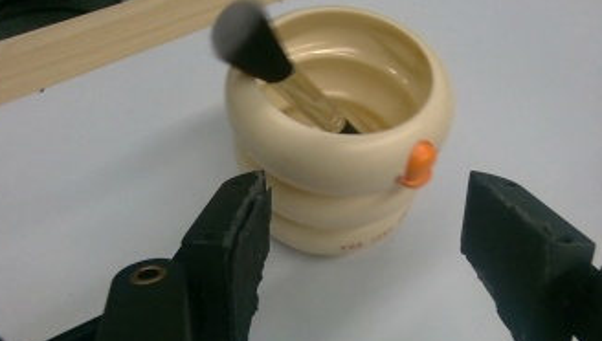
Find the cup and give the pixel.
x=334, y=162

